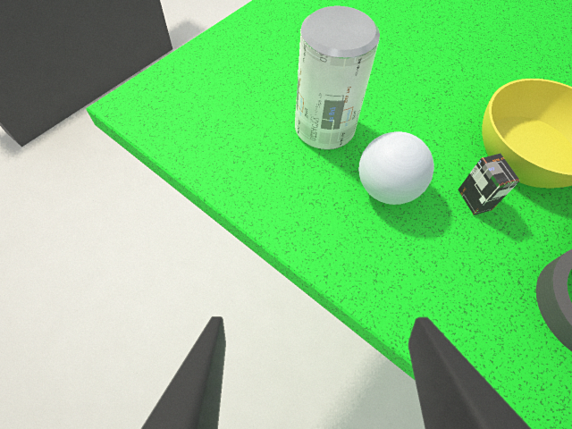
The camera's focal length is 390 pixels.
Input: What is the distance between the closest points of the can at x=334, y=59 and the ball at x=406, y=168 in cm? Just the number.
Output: 3
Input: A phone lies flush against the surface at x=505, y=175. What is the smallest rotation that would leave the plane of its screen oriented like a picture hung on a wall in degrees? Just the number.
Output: 90
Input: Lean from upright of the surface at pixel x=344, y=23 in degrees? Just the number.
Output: 90
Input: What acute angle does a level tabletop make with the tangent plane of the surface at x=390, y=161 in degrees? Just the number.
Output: 35
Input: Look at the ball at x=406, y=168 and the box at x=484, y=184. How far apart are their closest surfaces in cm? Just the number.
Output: 4
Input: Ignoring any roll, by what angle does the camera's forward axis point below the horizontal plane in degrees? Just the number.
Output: 60
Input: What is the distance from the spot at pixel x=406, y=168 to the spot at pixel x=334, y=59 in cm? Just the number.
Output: 11
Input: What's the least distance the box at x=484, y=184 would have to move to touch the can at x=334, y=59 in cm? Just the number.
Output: 12
